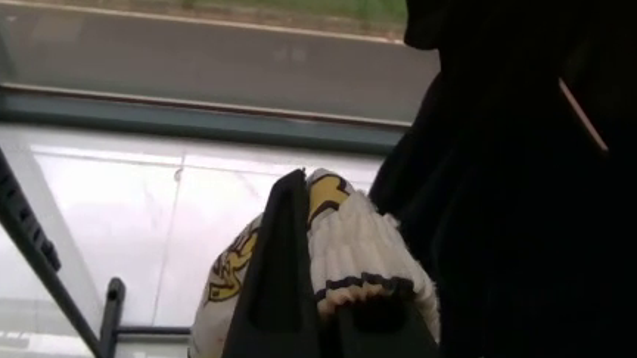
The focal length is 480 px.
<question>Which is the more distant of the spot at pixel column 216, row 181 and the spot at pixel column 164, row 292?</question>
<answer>spot at pixel column 216, row 181</answer>
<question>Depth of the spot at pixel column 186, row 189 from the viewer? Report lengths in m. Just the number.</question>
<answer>1.34</answer>
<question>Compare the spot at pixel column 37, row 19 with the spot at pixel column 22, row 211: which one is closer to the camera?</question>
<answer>spot at pixel column 22, row 211</answer>
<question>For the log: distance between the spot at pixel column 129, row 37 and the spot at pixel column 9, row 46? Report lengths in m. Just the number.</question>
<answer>0.34</answer>
